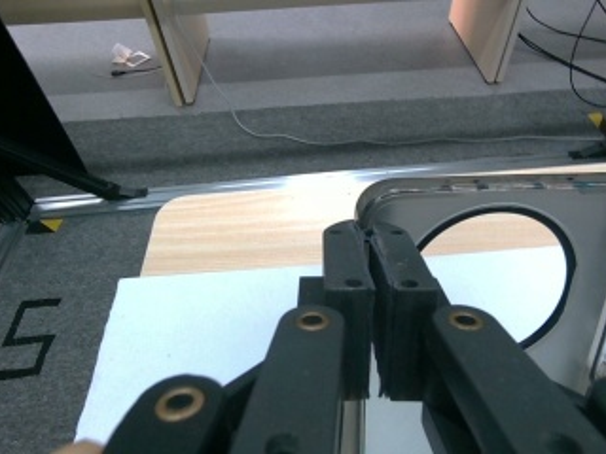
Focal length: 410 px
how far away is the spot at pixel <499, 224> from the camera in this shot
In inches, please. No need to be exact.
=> roughly 12in
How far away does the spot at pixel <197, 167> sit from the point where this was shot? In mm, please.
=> roughly 1378mm
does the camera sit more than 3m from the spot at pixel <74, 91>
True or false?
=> false
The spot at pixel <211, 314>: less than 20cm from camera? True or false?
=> false
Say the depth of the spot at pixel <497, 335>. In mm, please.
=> roughly 65mm
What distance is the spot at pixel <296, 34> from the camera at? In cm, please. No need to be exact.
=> roughly 194cm
